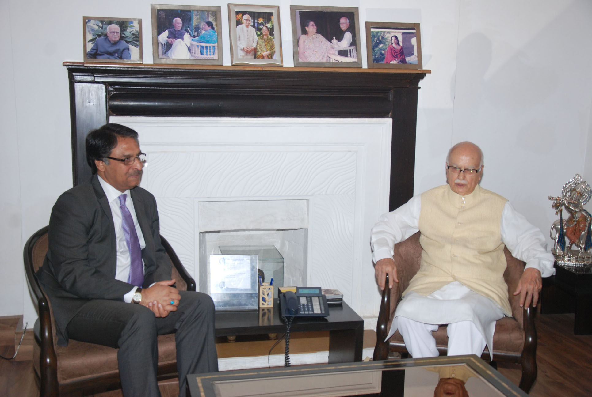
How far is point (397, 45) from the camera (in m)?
3.254
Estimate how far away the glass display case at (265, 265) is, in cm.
292.2
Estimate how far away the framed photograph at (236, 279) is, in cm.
270.5
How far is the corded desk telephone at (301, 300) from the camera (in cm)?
264.6
